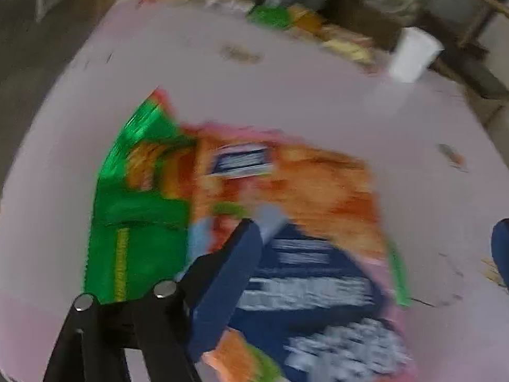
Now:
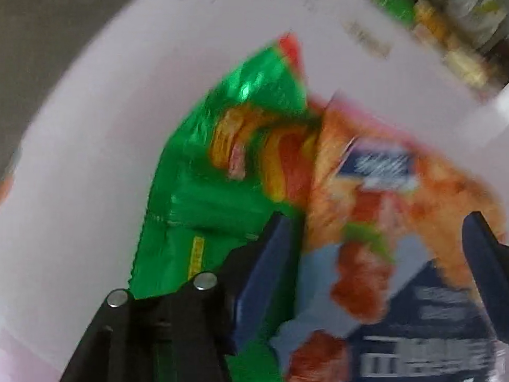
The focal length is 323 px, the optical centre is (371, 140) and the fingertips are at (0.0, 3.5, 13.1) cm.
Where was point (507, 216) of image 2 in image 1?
[376, 174]
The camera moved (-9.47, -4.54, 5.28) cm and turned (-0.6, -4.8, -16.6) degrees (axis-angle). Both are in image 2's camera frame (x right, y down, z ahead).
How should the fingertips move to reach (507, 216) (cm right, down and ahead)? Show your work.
Match in image 1: (376, 174)
Lens distortion: too large to triangulate
Estimated depth ≈ 30.2 cm
Right of the camera ≈ 13.8 cm
Down from the camera ≈ 7.7 cm
Offset = (right, down, depth) − fingertips = (13.8, 7.7, 30.2) − (0.0, 3.5, 13.1) = (13.8, 4.2, 17.1) cm
Is that point where the fingertips would close? no
